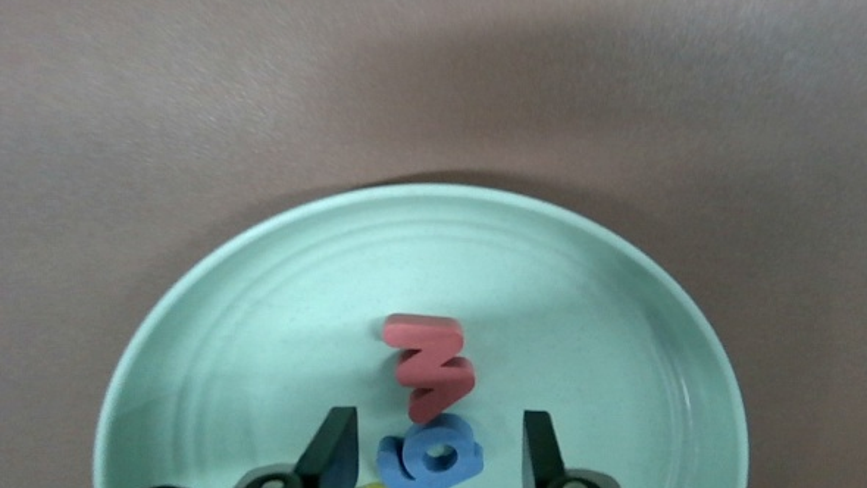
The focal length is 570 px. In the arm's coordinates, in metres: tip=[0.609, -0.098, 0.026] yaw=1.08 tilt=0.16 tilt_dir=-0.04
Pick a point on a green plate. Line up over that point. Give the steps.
Green plate: at (582, 334)
Going straight down, the gripper lands at: (438, 415)
Error right in the image ≈ 0.048 m
Error up in the image ≈ 0.025 m
Image right, in the arm's axes = (cos(yaw), sin(yaw)) = (cos(1.08), sin(1.08)) = (0.471, 0.882)
Image up, in the arm's axes = (-sin(yaw), cos(yaw)) = (-0.882, 0.471)
Move = error right * image right + error up * image up = 0.048 * (0.471, 0.882) + 0.025 * (-0.882, 0.471) = (0.001, 0.054) m
Goal = tip + move = (0.609, -0.098) + (0.001, 0.054) = (0.610, -0.044) m
Length of the move = sqrt(0.001^2 + 0.054^2) = 0.054 m
Lined up before the move (within 0.02 m)? 0.054 >= 0.02, so no
